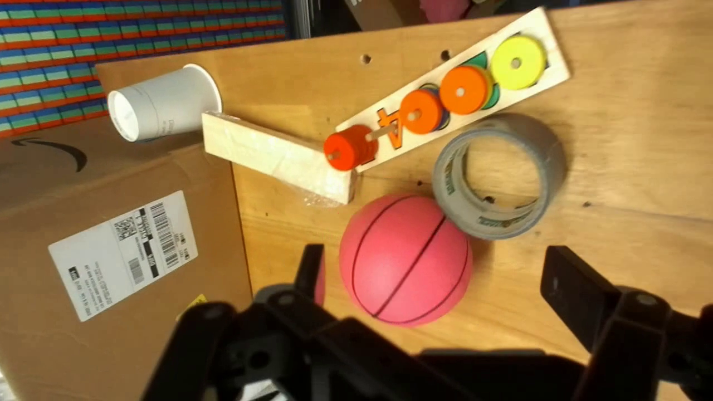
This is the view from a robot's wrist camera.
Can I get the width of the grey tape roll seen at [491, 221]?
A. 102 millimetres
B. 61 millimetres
A
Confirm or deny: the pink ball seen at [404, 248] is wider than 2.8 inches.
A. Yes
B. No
A
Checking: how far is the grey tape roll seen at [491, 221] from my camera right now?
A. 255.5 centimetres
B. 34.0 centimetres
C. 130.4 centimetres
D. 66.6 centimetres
B
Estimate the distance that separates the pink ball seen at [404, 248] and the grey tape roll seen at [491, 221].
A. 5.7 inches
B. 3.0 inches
B
